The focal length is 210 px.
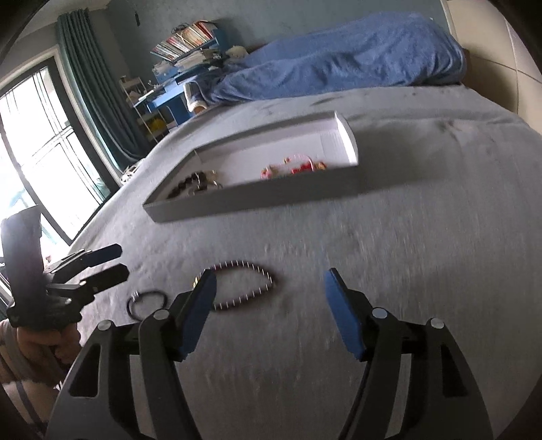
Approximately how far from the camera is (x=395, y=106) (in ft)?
1.210

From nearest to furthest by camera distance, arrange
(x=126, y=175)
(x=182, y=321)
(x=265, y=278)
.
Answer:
(x=182, y=321)
(x=265, y=278)
(x=126, y=175)

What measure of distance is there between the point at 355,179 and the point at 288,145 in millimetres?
177

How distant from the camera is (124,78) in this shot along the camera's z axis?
1.410 m

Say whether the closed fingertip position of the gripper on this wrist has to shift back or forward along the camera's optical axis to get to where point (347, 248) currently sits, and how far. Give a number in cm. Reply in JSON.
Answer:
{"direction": "forward", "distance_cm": 2.6}

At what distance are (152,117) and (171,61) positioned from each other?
0.729 m

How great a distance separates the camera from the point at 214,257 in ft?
0.648

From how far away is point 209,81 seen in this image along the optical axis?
36.75 inches

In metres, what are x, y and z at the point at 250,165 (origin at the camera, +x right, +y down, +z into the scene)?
(-0.029, -0.091, 0.322)

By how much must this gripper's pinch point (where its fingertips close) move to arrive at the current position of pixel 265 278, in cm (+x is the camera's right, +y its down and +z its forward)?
(-0.4, 0.8, 3.2)

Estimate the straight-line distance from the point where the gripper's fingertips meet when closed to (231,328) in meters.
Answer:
0.049

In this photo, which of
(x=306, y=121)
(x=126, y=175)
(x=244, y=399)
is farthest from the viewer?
(x=126, y=175)

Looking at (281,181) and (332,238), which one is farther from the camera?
(281,181)

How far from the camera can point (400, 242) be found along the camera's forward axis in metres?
0.139

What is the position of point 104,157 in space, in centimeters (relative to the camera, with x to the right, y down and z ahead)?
(-165.5, -64.9, 154.8)

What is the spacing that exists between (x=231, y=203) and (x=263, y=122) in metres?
0.370

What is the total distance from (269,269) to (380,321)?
0.109m

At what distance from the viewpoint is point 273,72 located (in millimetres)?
794

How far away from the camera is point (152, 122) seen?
1.828 m

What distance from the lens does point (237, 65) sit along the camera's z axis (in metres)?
1.017

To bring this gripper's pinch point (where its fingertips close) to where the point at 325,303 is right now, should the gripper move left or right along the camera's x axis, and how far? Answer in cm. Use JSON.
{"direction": "right", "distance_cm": 3.7}

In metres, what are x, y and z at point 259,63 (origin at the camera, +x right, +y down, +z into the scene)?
(-0.050, -0.925, 0.955)

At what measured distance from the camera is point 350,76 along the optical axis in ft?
2.106

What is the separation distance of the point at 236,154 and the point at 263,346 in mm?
334

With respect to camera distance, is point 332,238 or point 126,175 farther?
point 126,175

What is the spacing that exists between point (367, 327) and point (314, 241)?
0.109 metres

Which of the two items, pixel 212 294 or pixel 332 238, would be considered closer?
pixel 212 294
